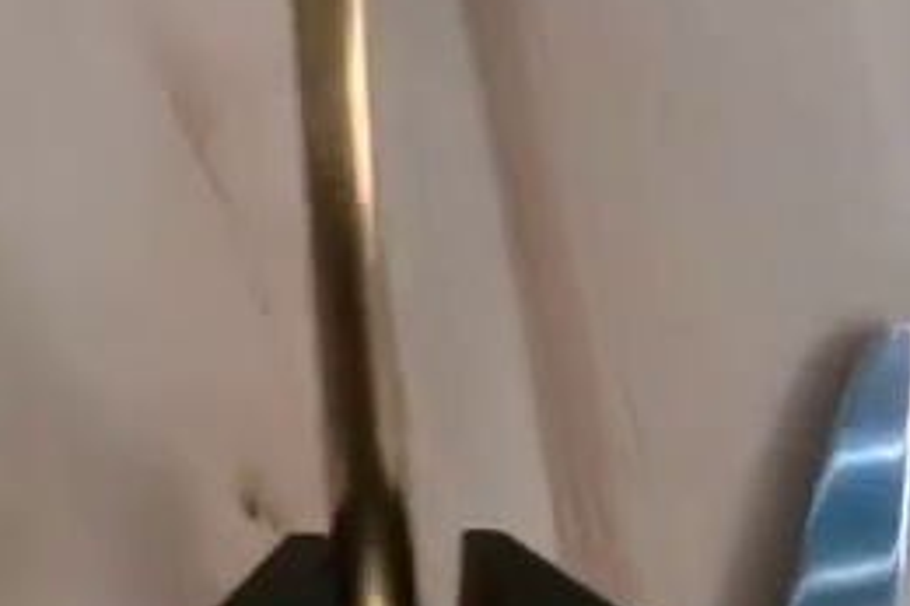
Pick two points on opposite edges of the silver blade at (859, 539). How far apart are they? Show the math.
True span ≈ 1.2 cm
Edge pixels: (802, 533), (906, 544)
Span in the image = √((906 − 802)² + (544 − 533)²) = 105 px
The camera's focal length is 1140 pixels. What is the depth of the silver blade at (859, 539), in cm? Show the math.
Distance = focal length × true span ÷ span in the image = 1140 × 1.2 ÷ 105 = 13.0 cm
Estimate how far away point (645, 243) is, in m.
0.130
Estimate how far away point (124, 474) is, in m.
0.134
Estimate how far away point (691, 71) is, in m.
0.127
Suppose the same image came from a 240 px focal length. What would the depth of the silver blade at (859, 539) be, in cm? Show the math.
Distance = focal length × true span ÷ span in the image = 240 × 1.2 ÷ 105 = 2.7 cm
